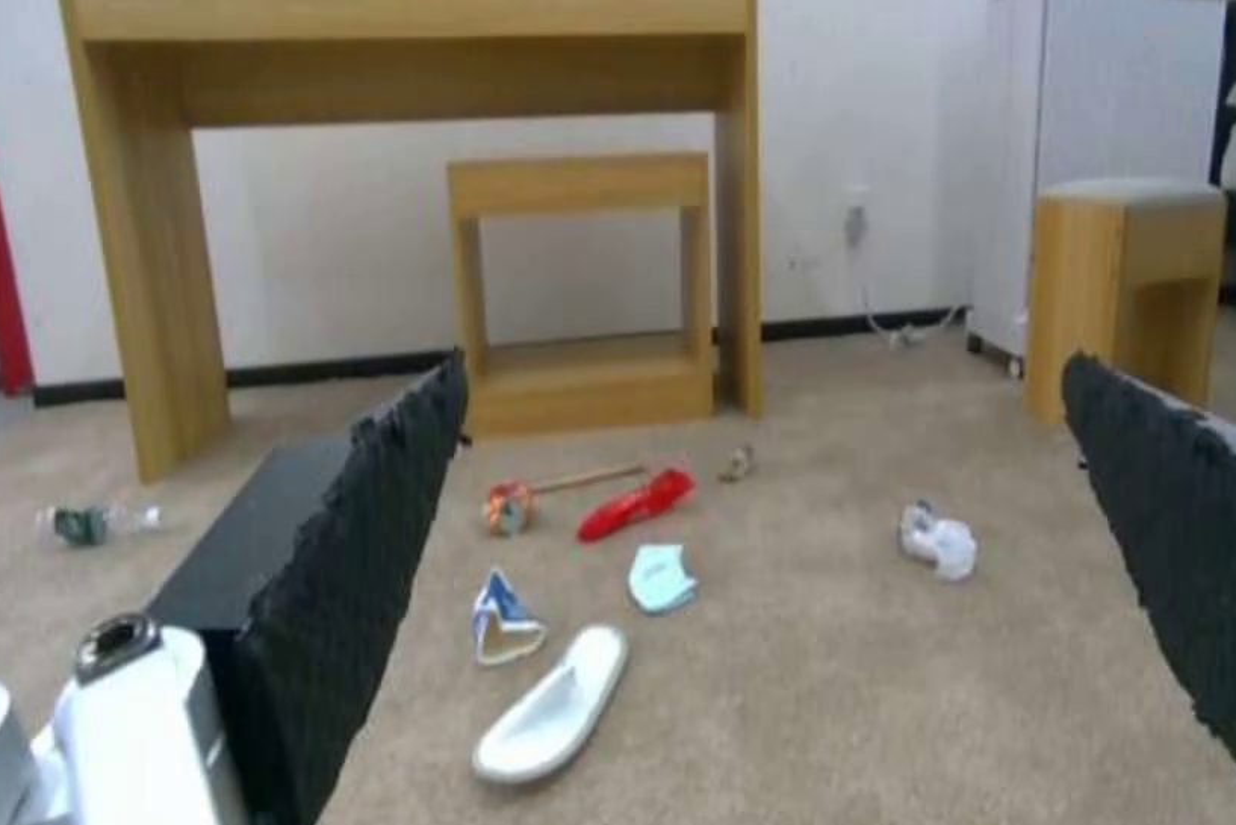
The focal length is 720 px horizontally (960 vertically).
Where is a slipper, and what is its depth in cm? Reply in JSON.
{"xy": [543, 730], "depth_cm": 81.0}
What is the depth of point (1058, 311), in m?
1.634
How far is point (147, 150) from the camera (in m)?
1.552
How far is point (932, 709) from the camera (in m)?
0.872
